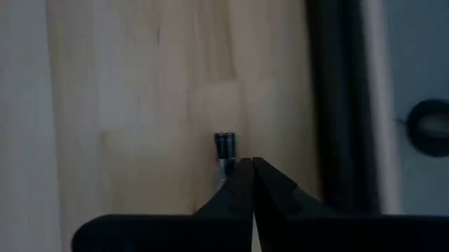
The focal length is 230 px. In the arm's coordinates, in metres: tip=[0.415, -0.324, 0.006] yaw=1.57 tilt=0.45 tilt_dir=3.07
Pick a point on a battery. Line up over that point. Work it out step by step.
Battery: pixel (224, 162)
Spot straight below the gripper: (247, 165)
Offset right in the image ≈ -0.012 m
Offset up in the image ≈ 0.001 m
Image right, in the arm's axes = (cos(yaw), sin(yaw)) = (cos(1.57), sin(1.57)) = (0.001, 1.000)
Image up, in the arm's axes = (-sin(yaw), cos(yaw)) = (-1.000, 0.001)
Move = offset right * image right + offset up * image up = -0.012 * (0.001, 1.000) + 0.001 * (-1.000, 0.001) = (-0.001, -0.012) m
Goal = tip + move = (0.415, -0.324) + (-0.001, -0.012) = (0.414, -0.336) m
Distance to move = sqrt((-0.001)^2 + (-0.012)^2) = 0.012 m
Lined up to begin with (within 0.02 m)? 0.012 < 0.02, so yes
